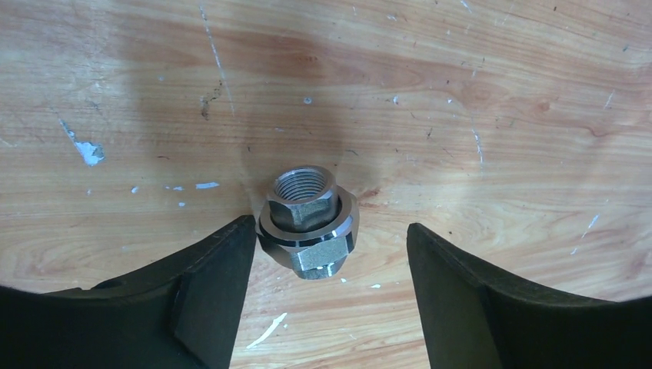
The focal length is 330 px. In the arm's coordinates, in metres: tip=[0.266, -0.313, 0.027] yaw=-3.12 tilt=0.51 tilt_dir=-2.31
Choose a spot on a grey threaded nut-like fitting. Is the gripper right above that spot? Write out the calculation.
Grey threaded nut-like fitting: pixel (308, 223)
Spot straight below the gripper: (330, 229)
Gap right in the image ≈ -0.015 m
Gap up in the image ≈ 0.017 m
Image right, in the arm's axes = (cos(yaw), sin(yaw)) = (cos(-3.12), sin(-3.12)) = (-1.000, -0.022)
Image up, in the arm's axes = (-sin(yaw), cos(yaw)) = (0.022, -1.000)
Move = gap right · image right + gap up · image up = -0.015 · (-1.000, -0.022) + 0.017 · (0.022, -1.000) = (0.015, -0.017) m
Target = tip + move = (0.266, -0.313) + (0.015, -0.017) = (0.281, -0.330) m
Distance to move = √(0.015² + (-0.017)²) = 0.023 m
Lined up (within 0.02 m)? 0.023 ≥ 0.02, so no
